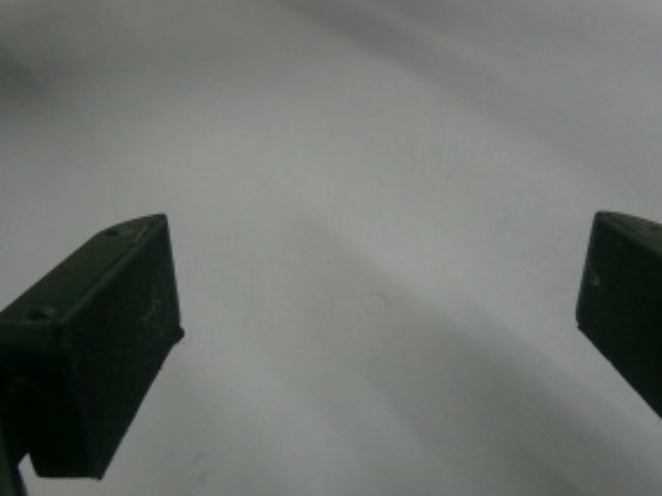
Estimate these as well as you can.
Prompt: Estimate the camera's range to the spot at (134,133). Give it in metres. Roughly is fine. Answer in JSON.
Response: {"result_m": 0.20}

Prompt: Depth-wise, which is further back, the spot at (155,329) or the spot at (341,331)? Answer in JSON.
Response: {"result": "spot at (341,331)"}

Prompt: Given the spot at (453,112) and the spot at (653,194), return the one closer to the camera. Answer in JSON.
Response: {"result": "spot at (653,194)"}

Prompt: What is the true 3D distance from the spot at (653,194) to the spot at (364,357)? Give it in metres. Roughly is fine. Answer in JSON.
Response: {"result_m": 0.09}

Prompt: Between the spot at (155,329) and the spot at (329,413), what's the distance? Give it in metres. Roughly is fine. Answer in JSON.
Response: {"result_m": 0.06}

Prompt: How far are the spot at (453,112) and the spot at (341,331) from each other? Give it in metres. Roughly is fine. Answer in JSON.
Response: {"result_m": 0.08}

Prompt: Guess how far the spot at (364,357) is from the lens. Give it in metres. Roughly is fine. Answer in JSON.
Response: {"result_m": 0.13}

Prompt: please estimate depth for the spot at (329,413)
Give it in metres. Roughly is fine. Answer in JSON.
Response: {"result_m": 0.13}

